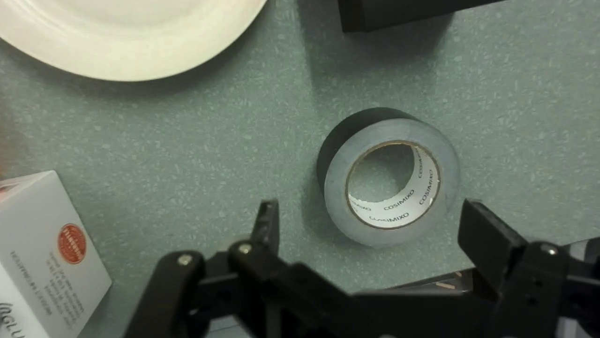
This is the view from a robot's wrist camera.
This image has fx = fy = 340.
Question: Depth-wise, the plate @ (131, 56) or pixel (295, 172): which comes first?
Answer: The plate @ (131, 56) is nearer.

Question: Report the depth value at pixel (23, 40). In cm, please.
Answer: Estimated at 25.5 centimetres.

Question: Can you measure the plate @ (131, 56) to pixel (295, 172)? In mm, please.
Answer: Straight line: 167 millimetres.

